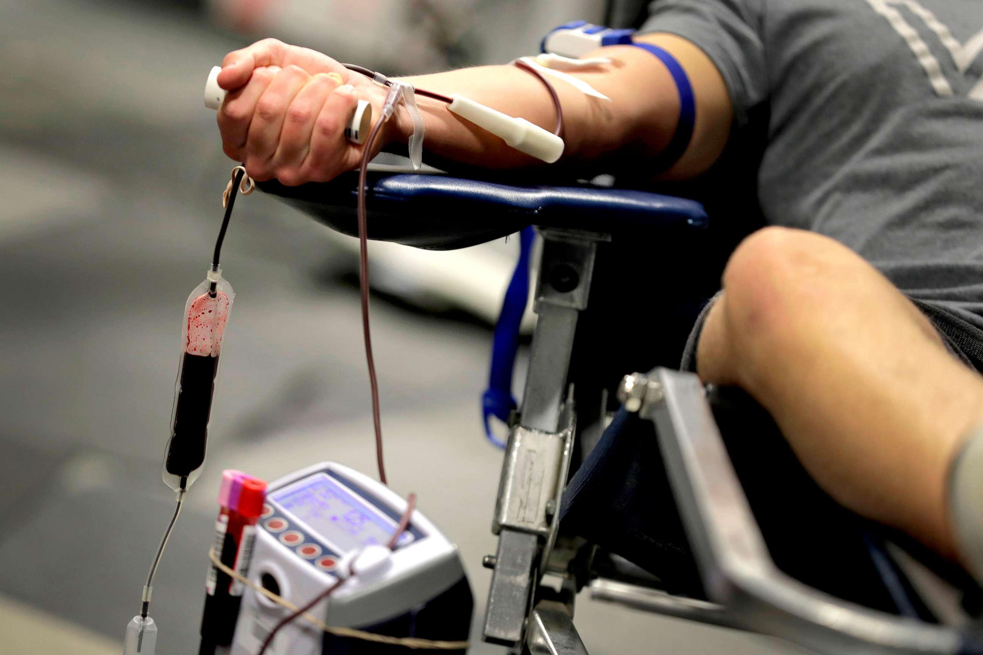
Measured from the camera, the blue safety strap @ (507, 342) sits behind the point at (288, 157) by 28.2 cm.
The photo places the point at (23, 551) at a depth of 112.3 cm.
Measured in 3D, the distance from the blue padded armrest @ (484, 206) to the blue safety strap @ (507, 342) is 31.4 cm.
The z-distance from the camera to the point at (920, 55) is 96.7 cm.
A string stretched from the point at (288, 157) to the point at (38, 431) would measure 77.0 cm.
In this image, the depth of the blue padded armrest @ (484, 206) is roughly 69.9 cm.
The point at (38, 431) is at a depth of 133.8 cm.
